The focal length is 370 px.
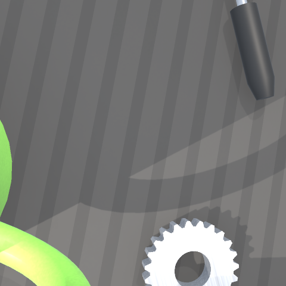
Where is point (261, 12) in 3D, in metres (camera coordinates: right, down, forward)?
(0.049, -0.054, 0.149)

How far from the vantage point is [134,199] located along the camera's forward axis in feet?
0.453

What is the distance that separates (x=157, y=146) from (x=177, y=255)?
4.0cm

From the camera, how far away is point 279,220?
145 millimetres

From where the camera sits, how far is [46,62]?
0.137 m

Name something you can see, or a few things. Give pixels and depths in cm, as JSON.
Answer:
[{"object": "gear", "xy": [187, 242], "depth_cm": 13.1}, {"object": "plug", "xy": [253, 49], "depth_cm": 13.6}]

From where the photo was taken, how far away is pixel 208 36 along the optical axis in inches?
5.72

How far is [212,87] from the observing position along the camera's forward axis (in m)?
0.144

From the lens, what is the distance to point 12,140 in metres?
0.134

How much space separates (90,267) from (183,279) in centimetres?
3.5

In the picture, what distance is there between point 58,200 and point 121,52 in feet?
0.195

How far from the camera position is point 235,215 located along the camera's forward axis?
14.2cm

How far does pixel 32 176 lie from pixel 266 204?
3.52 inches

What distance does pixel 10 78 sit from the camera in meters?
0.135

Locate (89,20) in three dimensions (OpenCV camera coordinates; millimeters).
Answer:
(-20, -46, 140)
